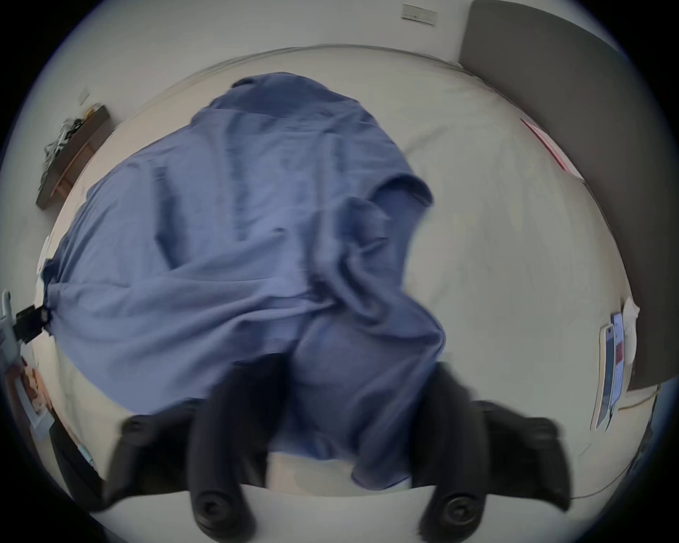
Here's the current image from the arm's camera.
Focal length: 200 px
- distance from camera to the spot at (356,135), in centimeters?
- 17.7 cm
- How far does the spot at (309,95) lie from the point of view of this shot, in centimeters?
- 18.8 cm
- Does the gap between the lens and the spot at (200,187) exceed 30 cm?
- no
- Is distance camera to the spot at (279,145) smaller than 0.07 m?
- no
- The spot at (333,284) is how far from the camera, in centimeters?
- 11.4 cm
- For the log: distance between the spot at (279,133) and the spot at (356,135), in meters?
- 0.083 m
